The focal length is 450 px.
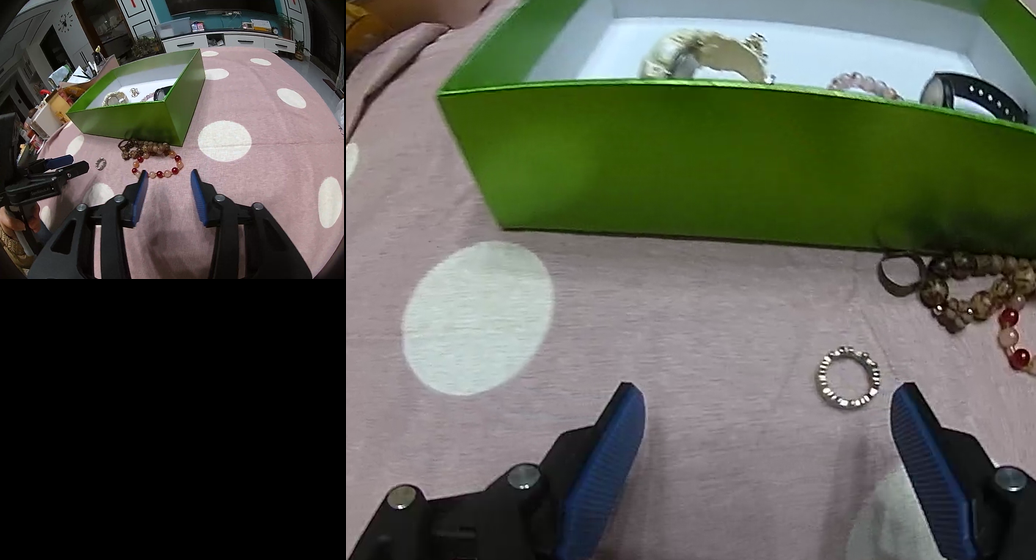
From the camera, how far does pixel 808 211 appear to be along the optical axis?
0.516 feet

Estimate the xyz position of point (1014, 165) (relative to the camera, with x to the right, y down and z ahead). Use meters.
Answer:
(0.108, -0.039, 0.120)

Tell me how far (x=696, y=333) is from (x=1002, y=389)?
11.8 cm

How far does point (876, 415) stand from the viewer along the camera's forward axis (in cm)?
13.8

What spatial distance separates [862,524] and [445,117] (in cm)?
19.2

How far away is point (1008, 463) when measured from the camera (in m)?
0.120

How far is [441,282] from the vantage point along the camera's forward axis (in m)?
0.175

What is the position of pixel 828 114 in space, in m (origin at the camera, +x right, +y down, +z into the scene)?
(0.038, -0.048, 0.119)

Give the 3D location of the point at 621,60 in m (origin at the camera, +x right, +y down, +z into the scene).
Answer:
(-0.047, -0.135, 0.256)

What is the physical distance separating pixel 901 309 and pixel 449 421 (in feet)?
0.575

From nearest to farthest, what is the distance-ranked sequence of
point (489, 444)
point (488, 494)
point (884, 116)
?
1. point (488, 494)
2. point (884, 116)
3. point (489, 444)

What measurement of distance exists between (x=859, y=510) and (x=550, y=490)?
0.312 ft

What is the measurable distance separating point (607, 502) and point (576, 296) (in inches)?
3.61

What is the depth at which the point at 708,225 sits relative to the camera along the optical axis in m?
0.171

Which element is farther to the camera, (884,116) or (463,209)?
(463,209)

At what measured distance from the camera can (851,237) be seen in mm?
166

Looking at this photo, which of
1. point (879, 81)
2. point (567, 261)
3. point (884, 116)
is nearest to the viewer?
point (884, 116)

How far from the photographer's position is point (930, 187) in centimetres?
13.7

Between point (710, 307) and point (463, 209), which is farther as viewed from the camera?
point (463, 209)

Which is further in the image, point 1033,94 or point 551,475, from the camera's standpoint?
point 1033,94

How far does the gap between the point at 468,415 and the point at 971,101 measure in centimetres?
31.0

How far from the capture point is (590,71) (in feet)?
0.822

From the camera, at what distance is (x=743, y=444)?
0.136 m
